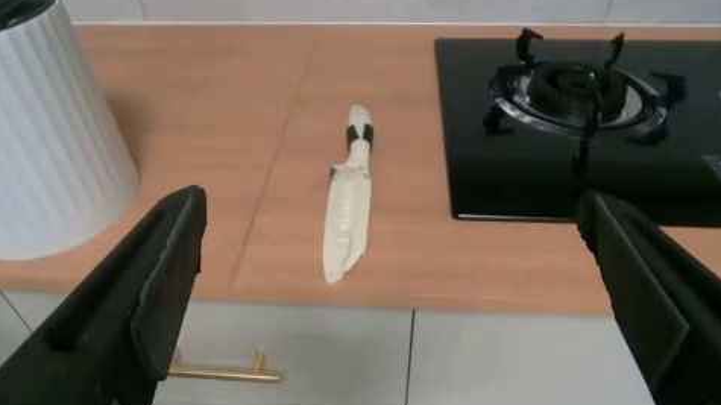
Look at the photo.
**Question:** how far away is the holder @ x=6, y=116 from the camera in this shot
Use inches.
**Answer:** Its depth is about 14.4 in.

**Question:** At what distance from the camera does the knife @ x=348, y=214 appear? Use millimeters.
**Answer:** It's roughly 475 mm from the lens.

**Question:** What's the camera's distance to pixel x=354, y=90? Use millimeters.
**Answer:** About 668 mm from the camera.

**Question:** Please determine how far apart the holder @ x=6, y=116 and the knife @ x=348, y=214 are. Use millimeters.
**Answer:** They're about 283 mm apart.

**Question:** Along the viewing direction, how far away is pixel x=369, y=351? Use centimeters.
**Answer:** About 49.6 cm.

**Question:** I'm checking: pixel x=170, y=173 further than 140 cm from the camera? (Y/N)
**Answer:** N

